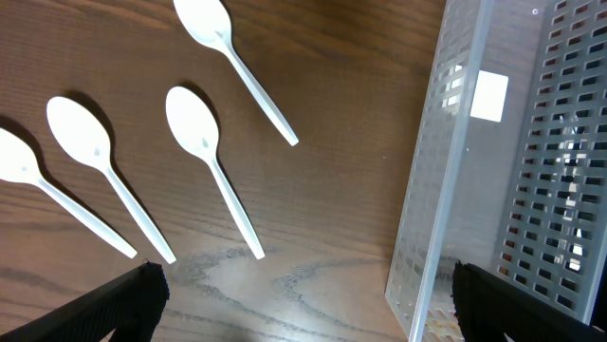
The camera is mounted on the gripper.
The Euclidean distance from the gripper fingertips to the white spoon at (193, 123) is 0.21 m.
